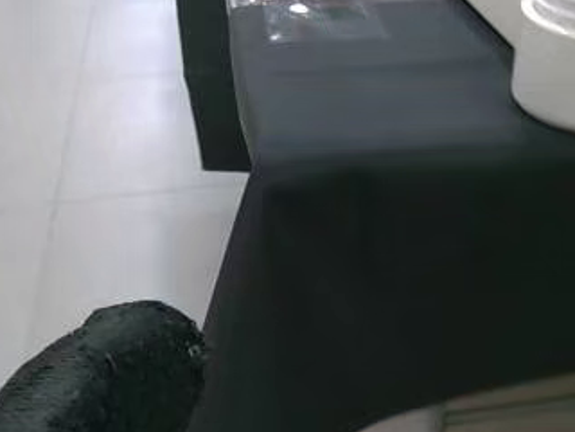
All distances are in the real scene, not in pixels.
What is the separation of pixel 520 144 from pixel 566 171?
2.0 cm

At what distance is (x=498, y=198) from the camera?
0.864 feet

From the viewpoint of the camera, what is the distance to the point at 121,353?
0.270ft

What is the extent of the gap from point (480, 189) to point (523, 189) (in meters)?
0.017

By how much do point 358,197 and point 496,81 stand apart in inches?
3.53

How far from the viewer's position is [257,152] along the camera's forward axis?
270 mm

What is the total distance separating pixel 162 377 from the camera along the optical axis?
0.297 ft

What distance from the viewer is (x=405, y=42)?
338 millimetres

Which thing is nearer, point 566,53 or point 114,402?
point 114,402

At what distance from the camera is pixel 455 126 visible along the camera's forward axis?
27.1 centimetres

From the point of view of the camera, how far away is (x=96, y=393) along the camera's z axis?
0.075 meters

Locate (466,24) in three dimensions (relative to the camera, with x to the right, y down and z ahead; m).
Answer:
(0.087, -0.092, 0.351)

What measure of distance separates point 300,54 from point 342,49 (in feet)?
0.062

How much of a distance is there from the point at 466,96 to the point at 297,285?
0.337ft

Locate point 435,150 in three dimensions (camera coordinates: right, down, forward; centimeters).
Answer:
(5.4, -2.4, 26.0)

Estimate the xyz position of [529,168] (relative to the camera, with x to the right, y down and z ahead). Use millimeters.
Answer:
(88, -18, 260)

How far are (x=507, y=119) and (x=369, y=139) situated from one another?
5.5cm

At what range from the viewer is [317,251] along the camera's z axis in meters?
0.266

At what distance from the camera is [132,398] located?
0.268 feet
